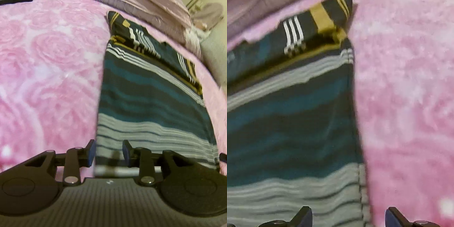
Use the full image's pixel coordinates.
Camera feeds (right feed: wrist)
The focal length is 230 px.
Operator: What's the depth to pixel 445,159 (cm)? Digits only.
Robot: 18
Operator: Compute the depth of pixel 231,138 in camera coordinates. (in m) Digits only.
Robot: 0.32
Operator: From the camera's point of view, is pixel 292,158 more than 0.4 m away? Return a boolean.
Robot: false
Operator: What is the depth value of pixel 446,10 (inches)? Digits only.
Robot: 14
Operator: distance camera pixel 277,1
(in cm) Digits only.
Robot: 64
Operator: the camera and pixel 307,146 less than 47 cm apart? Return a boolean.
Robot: true
